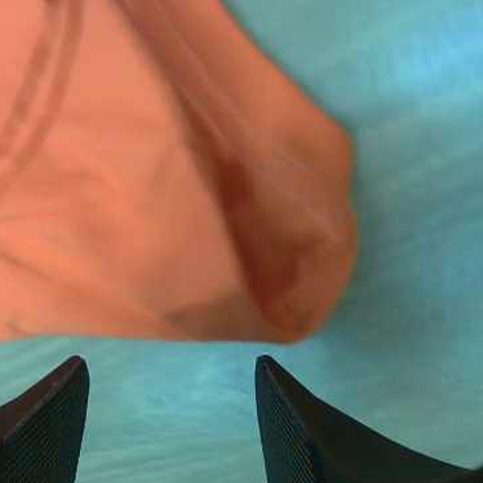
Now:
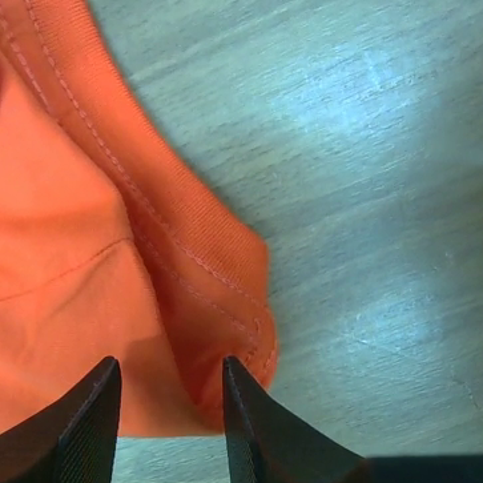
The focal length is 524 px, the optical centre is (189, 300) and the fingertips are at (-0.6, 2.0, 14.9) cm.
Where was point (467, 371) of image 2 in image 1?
out of view
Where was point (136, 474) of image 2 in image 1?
[216, 381]
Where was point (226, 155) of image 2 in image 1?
[310, 42]
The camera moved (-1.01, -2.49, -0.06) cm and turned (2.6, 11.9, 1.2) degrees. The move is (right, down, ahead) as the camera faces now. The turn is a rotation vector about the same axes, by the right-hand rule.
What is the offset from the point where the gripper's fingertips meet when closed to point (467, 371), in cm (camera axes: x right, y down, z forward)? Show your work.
Same point in image 1: out of view, so can't triangulate
Depth ≈ 17.2 cm
Right of the camera = (x − centre x) × depth ÷ focal length = (467 − 189) × 17.2 ÷ 524 = 9.1 cm
Down from the camera = (y − centre y) × depth ÷ focal length = (371 − 300) × 17.2 ÷ 524 = 2.3 cm
From the fingertips = (right, down, depth) − fingertips = (9.1, 2.3, 17.2) − (-0.6, 2.0, 14.9) = (9.7, 0.3, 2.3) cm
Between the fingers? no
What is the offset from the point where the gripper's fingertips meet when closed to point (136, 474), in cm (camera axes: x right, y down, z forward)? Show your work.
Same point in image 1: (216, 381)
Lens distortion: small
With the camera's turn undone = (216, 381) rotated by (-2.6, -11.9, -1.2) degrees = (108, 407)
Shift in y = 407 − 474 = -67 px
Pixels from centre = 407 − 300 = 107 px
Depth = (focal length × move down − pixels from centre × move ahead) ÷ shift = (524 × (-2.49) − 107 × (-0.06)) ÷ (-67) = (-1304.76 − (-6.42)) ÷ (-67) = -1298.34 ÷ (-67) = 19.4 cm
Right of the camera = (x − centre x) × depth ÷ focal length = (136 − 189) × 19.4 ÷ 524 = -2.0 cm
Down from the camera = (y − centre y) × depth ÷ focal length = (474 − 300) × 19.4 ÷ 524 = 6.4 cm
From the fingertips = (right, down, depth) − fingertips = (-2.0, 6.4, 19.4) − (-0.6, 2.0, 14.9) = (-1.4, 4.4, 4.5) cm
Between the fingers? no
